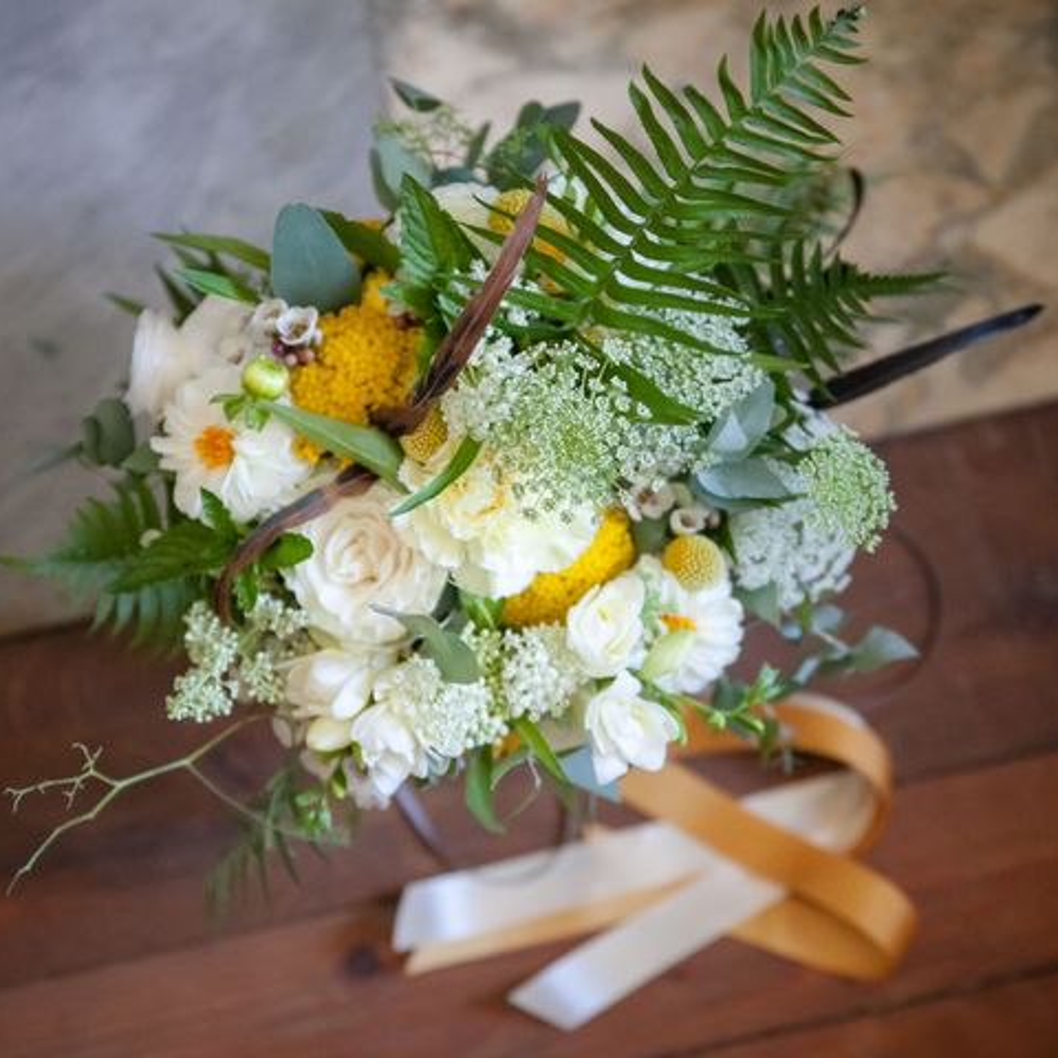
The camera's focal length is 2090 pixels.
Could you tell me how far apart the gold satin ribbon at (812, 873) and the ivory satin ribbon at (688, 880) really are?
around 54 mm

